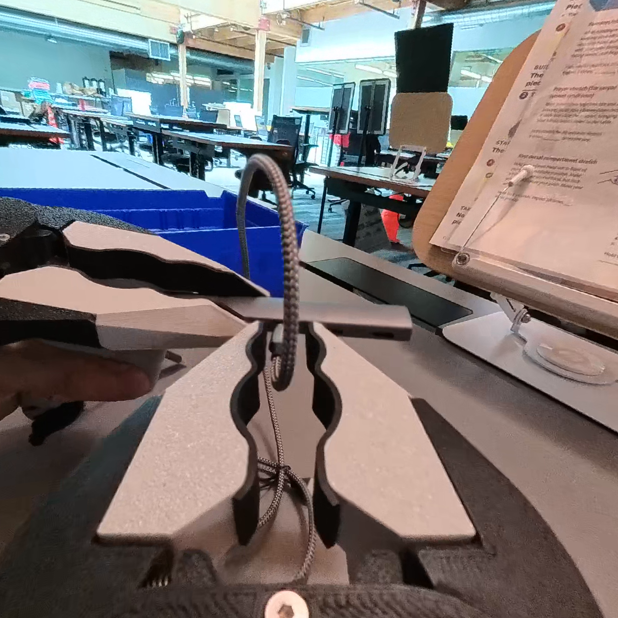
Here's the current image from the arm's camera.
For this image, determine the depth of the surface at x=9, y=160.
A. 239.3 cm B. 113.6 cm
B
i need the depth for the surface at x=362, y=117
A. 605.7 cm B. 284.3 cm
B
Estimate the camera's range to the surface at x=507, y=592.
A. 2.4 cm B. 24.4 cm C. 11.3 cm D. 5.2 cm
D
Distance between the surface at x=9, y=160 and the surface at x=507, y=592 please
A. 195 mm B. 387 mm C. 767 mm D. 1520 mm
D
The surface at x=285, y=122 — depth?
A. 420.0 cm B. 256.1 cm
A
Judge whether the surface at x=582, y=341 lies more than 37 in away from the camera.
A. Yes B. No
B
